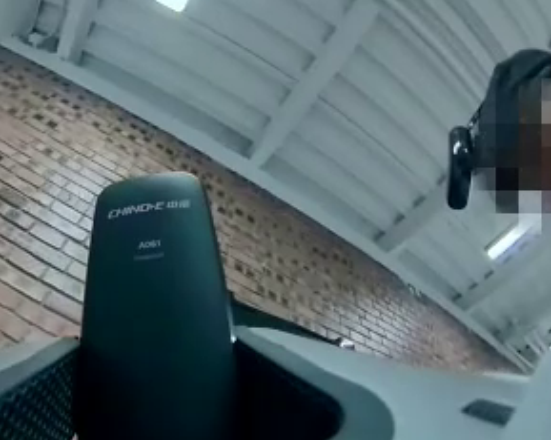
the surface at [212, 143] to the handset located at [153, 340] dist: 6.1 ft.
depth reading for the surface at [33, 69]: 3.5 ft.
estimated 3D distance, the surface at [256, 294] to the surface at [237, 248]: 0.7 ft.
